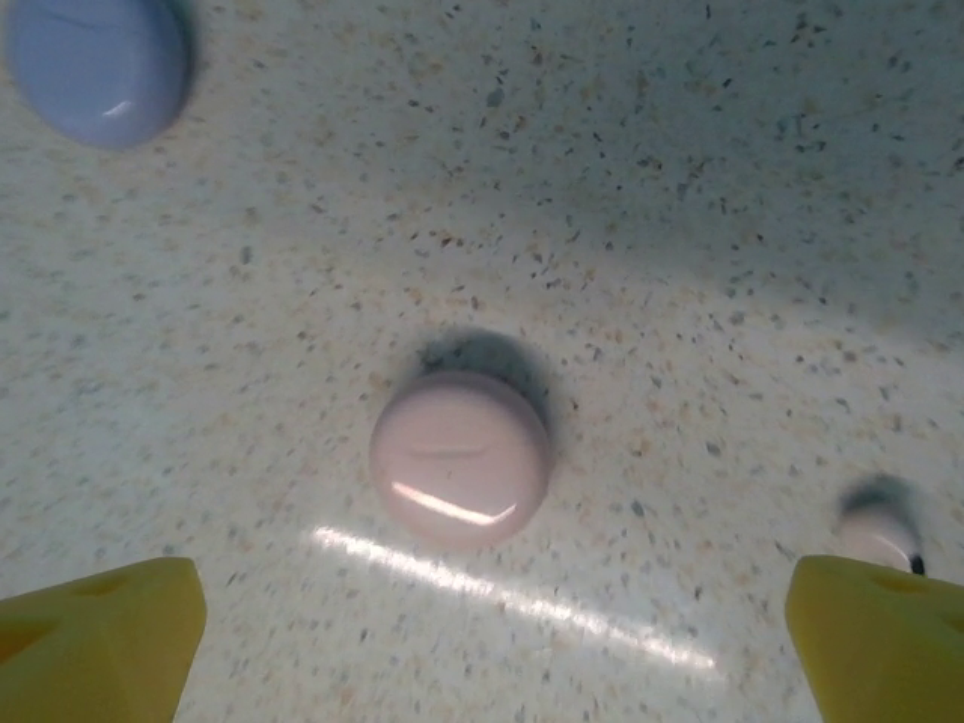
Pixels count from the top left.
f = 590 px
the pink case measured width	48 mm
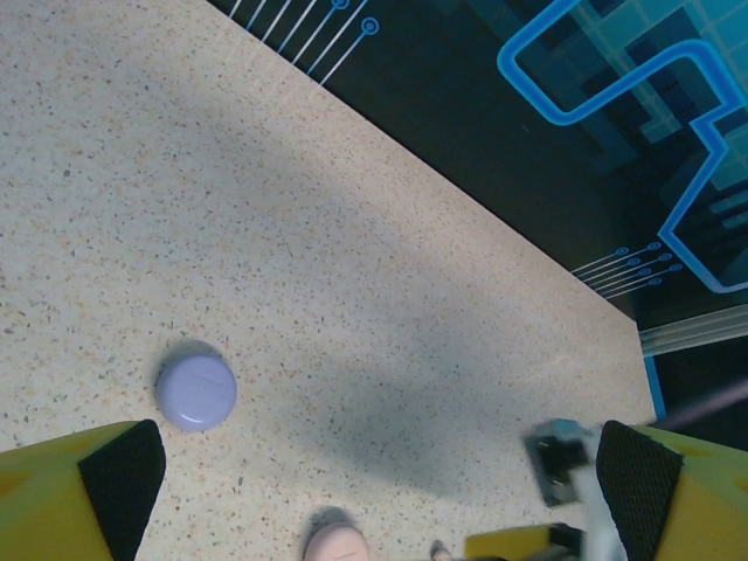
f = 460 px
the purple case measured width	48 mm
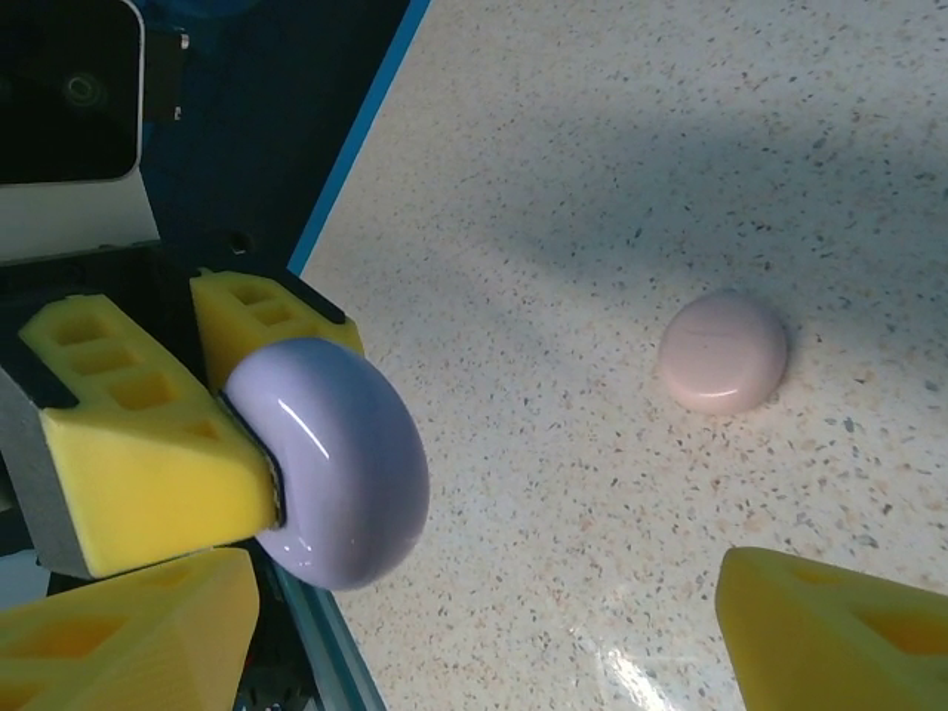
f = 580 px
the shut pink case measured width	48 mm
